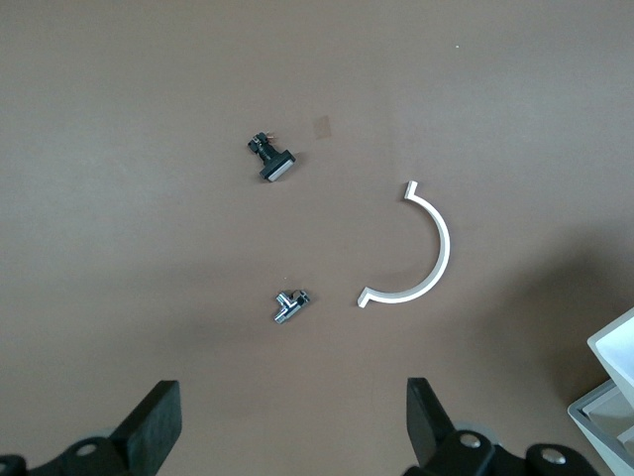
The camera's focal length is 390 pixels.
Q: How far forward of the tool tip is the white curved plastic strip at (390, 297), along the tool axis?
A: 0.391 metres
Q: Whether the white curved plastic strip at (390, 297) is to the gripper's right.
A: yep
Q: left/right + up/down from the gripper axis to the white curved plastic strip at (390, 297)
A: right by 0.112 metres / down by 0.053 metres
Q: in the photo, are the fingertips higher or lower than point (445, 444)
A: higher
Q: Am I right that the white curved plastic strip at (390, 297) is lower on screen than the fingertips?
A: nope
